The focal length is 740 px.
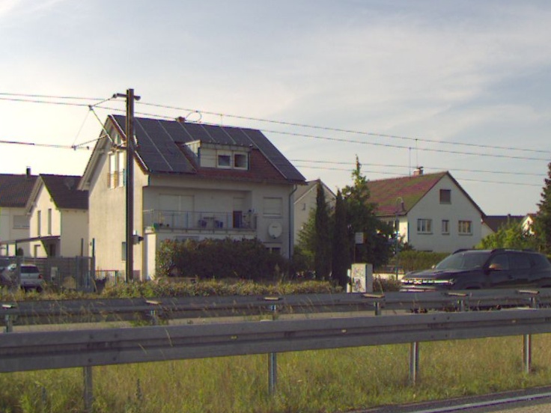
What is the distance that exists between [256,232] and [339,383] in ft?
135

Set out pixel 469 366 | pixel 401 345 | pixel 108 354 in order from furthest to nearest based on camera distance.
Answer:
pixel 469 366, pixel 401 345, pixel 108 354

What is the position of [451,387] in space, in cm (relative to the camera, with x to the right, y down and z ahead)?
(185, 185, 789)

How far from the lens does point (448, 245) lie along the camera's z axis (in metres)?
71.7

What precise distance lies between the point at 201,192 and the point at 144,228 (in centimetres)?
490

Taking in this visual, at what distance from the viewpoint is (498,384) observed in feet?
25.9

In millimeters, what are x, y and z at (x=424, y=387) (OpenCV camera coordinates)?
(1558, 1847, 7845)

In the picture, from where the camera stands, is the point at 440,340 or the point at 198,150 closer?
the point at 440,340

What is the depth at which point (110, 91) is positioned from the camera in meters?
24.6

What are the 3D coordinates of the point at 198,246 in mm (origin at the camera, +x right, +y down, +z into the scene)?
(-4505, 2250, 42643)

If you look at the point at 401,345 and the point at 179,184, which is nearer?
the point at 401,345

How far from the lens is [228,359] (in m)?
8.18

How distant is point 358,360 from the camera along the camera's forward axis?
8.46 meters

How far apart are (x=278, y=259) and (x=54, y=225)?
69.8 feet

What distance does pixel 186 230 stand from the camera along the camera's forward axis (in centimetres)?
4540

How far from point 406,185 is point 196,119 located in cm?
2662

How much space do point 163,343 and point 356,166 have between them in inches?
1713

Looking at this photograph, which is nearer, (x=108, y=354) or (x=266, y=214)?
(x=108, y=354)

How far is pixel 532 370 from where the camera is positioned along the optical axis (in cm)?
898

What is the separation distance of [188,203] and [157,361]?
1562 inches

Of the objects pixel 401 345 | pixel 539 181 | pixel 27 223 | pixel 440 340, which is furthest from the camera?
pixel 27 223

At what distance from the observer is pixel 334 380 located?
7939mm

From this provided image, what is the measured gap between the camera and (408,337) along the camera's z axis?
860 cm
